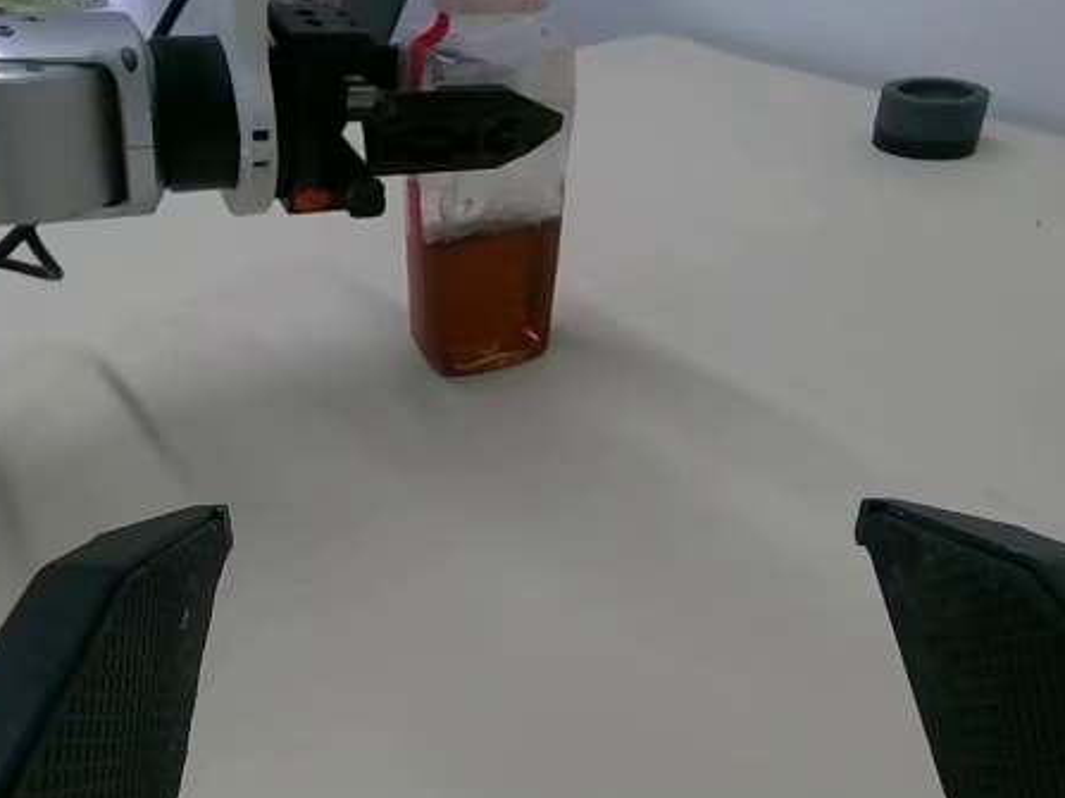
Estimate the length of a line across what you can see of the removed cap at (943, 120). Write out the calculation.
True span: about 6.0 cm
Edges: (881, 108), (979, 128)
Span in the image = sqrt((979 - 881)^2 + (128 - 108)^2) = 100 px
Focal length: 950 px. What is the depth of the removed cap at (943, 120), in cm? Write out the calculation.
Depth = focal length * true span / span in the image = 950 * 6.0 / 100 = 57.0 cm
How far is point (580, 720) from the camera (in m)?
0.245
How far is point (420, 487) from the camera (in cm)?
33.1
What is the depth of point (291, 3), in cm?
31.6
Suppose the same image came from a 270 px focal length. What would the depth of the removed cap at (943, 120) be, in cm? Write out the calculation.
Depth = focal length * true span / span in the image = 270 * 6.0 / 100 = 16.2 cm
